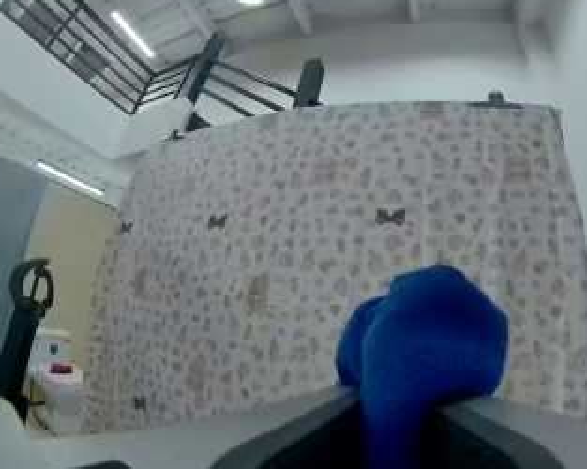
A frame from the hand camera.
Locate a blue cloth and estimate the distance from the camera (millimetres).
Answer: (426, 334), 86 mm
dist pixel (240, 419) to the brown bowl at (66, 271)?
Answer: The camera can't see the brown bowl from here.
